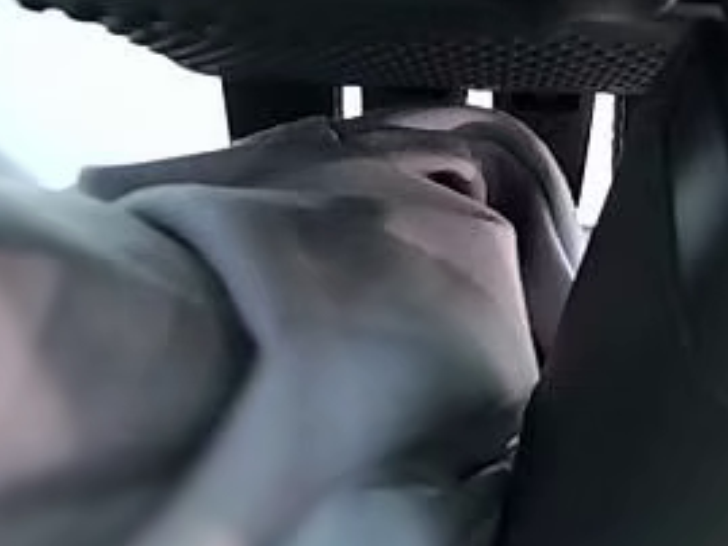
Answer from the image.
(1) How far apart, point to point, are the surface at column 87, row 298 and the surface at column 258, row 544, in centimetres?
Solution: 2.9 centimetres.
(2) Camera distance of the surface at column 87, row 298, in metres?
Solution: 0.085 metres.
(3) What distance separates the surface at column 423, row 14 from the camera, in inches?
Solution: 2.7 inches.
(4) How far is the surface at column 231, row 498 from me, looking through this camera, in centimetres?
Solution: 8.5 centimetres.
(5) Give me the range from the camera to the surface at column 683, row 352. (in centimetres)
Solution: 6.3 centimetres.
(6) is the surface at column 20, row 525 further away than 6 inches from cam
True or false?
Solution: False.
